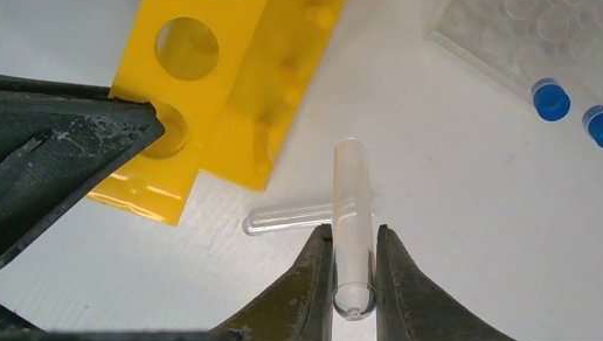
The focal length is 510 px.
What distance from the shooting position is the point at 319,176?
0.947 ft

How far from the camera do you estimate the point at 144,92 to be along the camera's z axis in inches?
7.74

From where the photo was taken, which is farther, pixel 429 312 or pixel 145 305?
pixel 145 305

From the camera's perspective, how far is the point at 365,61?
271 mm

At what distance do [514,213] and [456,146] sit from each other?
52 mm

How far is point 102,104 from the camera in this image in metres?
0.17

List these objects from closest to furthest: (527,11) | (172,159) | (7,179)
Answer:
1. (7,179)
2. (172,159)
3. (527,11)

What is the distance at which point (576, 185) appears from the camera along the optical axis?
0.878ft

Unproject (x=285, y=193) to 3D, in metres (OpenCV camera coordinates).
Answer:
(-0.008, 0.013, 0.293)

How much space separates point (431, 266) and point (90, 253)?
0.671ft

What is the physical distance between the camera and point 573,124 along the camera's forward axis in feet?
0.86

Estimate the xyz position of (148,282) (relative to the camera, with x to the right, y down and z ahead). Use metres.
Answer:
(-0.091, 0.068, 0.317)

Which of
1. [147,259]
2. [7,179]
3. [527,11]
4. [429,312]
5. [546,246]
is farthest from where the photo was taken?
[147,259]

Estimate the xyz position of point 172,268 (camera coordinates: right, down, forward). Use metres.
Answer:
(-0.076, 0.059, 0.313)

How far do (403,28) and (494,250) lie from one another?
137mm

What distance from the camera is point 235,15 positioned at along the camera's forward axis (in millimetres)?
188

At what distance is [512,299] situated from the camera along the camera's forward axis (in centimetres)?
28.7

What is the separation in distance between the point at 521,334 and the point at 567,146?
0.12 m

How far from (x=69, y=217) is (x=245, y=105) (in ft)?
0.44

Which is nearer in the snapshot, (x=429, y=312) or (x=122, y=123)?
(x=429, y=312)

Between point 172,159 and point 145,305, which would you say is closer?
point 172,159

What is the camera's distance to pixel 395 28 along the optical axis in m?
0.27

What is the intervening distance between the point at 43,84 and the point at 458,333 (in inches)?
6.33
